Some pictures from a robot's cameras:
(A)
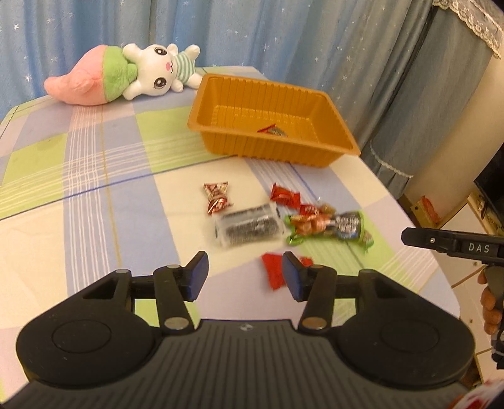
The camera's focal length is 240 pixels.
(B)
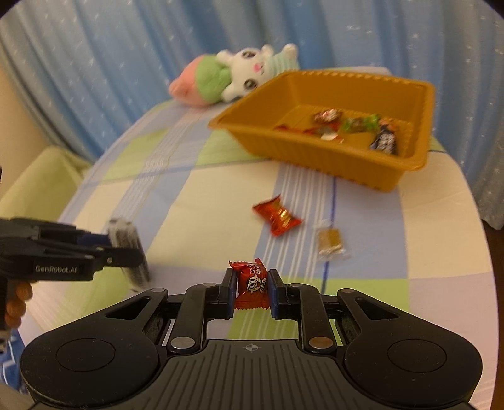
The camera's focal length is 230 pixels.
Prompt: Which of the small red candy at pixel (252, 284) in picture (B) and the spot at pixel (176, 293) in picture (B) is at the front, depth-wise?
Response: small red candy at pixel (252, 284) in picture (B)

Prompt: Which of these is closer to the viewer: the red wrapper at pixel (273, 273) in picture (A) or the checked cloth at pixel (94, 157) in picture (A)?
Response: red wrapper

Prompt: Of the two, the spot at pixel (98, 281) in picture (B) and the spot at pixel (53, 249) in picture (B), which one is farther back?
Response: spot at pixel (98, 281) in picture (B)

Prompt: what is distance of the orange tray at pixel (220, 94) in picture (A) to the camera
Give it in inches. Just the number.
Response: 18.1

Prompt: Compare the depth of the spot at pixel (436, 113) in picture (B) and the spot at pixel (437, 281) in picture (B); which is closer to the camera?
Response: spot at pixel (437, 281) in picture (B)

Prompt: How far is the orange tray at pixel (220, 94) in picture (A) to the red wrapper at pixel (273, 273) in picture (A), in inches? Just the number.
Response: 14.8

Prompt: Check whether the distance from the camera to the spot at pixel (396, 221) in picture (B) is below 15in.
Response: yes

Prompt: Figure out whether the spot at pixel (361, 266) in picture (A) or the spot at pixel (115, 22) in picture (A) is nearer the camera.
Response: spot at pixel (361, 266) in picture (A)

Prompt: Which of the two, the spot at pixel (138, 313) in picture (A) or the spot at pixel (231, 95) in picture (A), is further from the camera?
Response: spot at pixel (231, 95) in picture (A)

